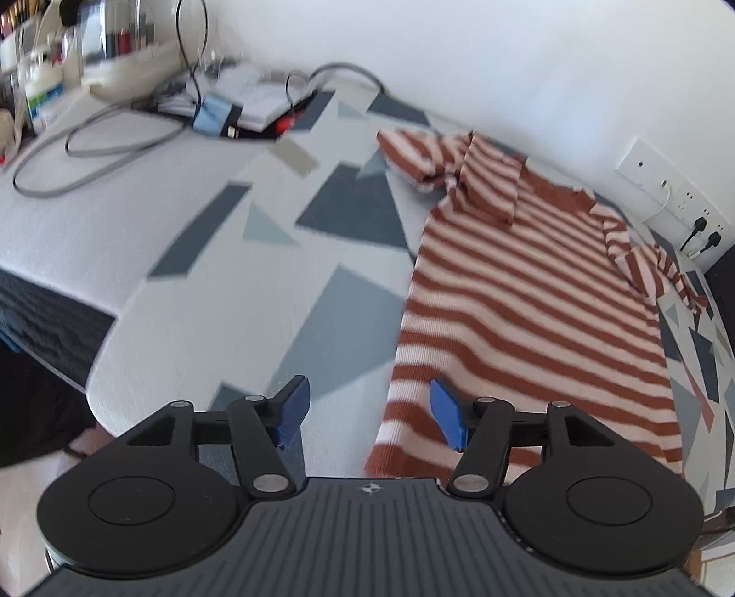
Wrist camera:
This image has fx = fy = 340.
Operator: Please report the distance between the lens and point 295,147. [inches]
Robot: 15.5 inches
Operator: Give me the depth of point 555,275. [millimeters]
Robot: 351 millimeters
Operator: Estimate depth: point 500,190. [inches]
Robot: 15.3 inches
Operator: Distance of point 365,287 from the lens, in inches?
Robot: 11.3 inches
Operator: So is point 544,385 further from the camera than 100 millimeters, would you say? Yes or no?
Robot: yes
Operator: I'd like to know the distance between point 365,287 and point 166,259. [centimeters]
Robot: 16.7 centimeters
